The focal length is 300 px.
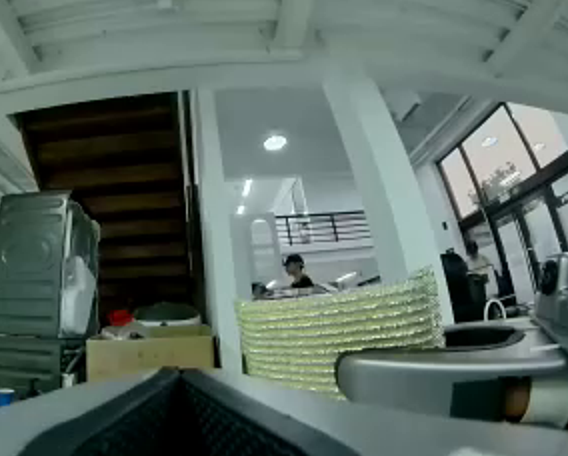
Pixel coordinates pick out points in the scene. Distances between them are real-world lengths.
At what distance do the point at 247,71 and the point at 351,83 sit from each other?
62.9 centimetres

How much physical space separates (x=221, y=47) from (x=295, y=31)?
46.3cm

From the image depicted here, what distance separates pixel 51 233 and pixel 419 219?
75.24 inches

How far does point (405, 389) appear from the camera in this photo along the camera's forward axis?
0.124 m

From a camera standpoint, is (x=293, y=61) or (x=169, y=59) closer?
(x=169, y=59)

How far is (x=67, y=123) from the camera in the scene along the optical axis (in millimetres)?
1724

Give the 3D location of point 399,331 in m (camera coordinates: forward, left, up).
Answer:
(0.152, -0.058, -0.050)

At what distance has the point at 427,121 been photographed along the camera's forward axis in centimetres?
353.6

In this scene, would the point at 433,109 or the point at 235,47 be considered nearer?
the point at 235,47

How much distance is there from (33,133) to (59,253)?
48.10 inches

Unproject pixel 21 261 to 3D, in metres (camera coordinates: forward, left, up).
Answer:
(1.188, 1.366, -0.194)

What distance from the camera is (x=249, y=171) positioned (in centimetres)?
292.6

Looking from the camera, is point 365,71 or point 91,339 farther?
point 365,71

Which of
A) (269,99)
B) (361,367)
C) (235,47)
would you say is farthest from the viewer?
(269,99)

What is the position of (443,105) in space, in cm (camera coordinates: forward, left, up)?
(330.1, -182.8, 131.3)

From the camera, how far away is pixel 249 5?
5.159 ft

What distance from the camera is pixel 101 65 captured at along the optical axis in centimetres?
141.5

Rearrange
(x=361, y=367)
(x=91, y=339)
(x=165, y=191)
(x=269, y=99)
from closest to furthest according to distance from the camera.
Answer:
(x=361, y=367)
(x=91, y=339)
(x=269, y=99)
(x=165, y=191)

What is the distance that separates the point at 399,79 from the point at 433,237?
1.231 metres

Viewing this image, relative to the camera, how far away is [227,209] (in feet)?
5.103

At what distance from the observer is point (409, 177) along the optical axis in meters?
1.618

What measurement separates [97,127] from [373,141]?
186.4 cm

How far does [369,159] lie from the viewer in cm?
165.8
